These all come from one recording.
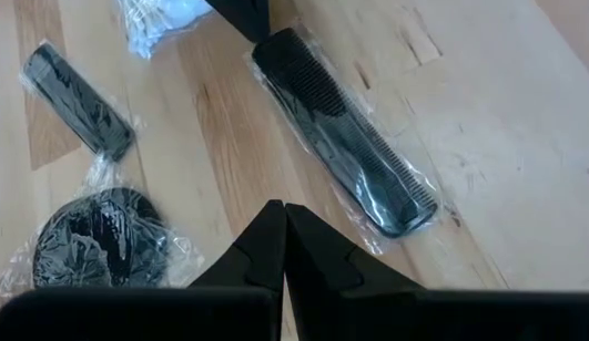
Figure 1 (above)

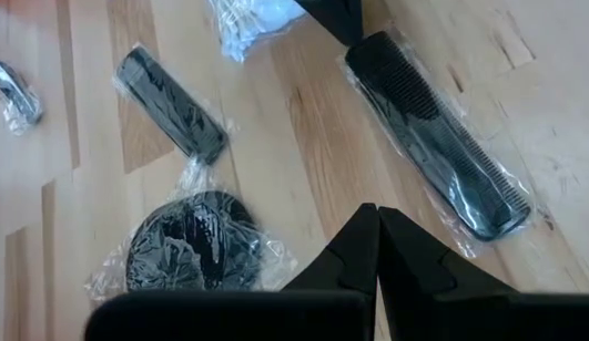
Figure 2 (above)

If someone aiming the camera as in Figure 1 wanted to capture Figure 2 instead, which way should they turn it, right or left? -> Left
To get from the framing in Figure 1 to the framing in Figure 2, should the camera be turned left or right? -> Left
